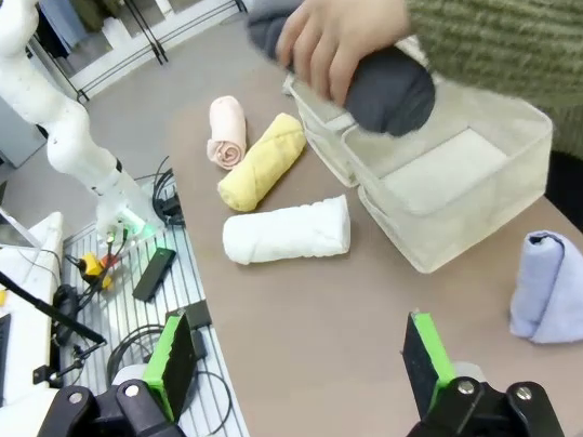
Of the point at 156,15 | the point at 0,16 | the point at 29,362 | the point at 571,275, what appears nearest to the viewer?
the point at 571,275

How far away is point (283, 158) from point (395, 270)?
1.060 feet

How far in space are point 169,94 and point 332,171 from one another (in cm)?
288.3

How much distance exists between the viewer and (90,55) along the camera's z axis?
3.534 meters

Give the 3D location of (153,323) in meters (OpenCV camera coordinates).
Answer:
(-0.329, 0.251, 0.871)

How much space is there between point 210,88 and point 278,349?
2.800 m

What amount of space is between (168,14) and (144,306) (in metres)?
3.665

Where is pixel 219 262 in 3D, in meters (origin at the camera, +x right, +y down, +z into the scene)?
(-0.136, 0.082, 0.724)

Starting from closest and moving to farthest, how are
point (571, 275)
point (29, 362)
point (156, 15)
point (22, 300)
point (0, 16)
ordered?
point (571, 275)
point (0, 16)
point (29, 362)
point (22, 300)
point (156, 15)

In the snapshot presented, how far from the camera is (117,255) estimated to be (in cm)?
100.7

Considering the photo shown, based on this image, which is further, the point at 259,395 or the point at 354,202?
the point at 354,202

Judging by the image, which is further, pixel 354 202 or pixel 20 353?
pixel 20 353

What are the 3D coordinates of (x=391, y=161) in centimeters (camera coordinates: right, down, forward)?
(18.0, -10.3, 69.0)

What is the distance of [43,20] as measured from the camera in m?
2.894

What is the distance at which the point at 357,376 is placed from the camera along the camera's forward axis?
0.514 meters

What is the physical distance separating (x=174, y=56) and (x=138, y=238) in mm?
3296

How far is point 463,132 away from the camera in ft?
2.336

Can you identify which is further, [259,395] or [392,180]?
[392,180]

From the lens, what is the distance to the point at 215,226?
782 mm

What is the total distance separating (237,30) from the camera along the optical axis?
3.610 metres

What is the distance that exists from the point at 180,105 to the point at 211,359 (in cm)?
266.2

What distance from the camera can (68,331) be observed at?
35.54 inches

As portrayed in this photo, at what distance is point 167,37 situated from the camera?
3736mm
